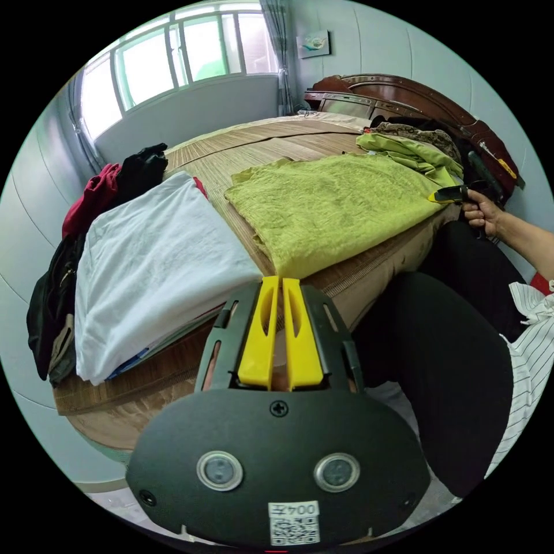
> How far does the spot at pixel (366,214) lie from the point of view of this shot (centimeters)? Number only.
27.5
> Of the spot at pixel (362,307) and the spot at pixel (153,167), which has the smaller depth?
spot at pixel (362,307)
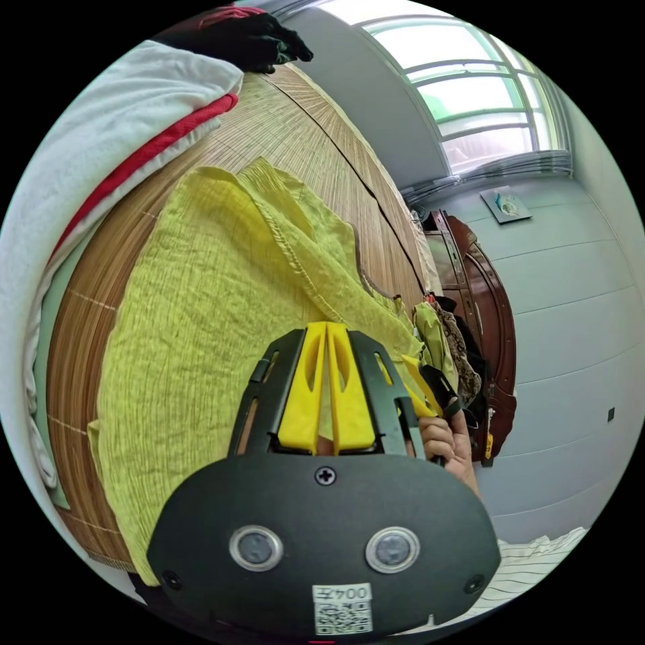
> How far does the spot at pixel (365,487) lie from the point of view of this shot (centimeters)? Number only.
4.2
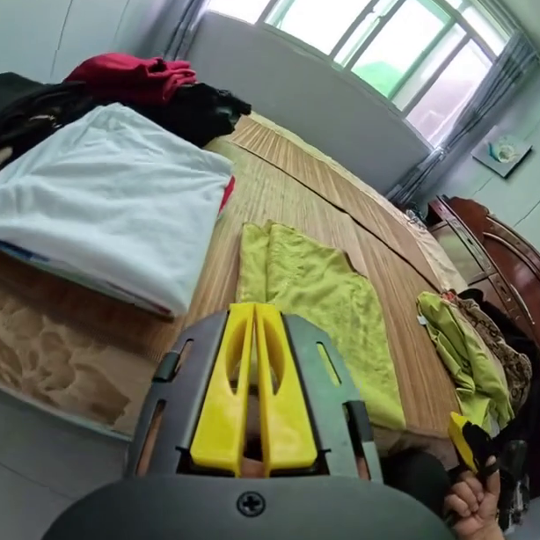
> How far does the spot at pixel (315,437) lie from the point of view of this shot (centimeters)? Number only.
6.0
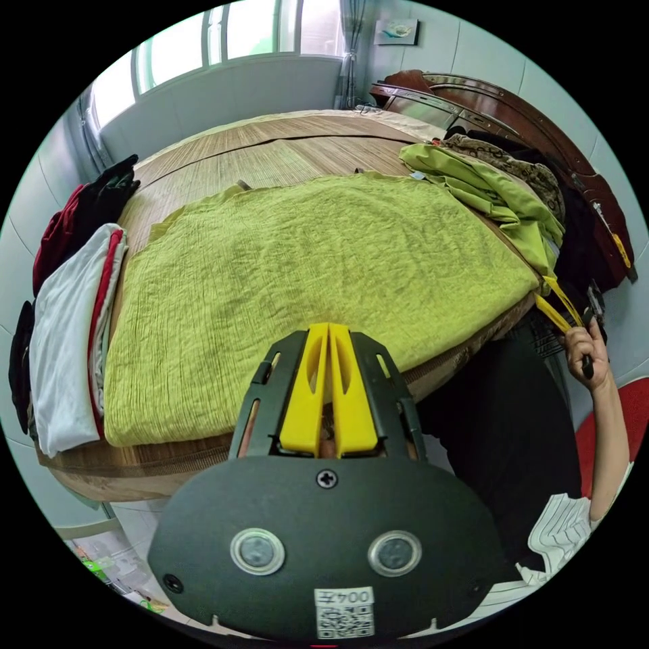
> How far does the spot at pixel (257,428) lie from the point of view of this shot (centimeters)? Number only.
6.3
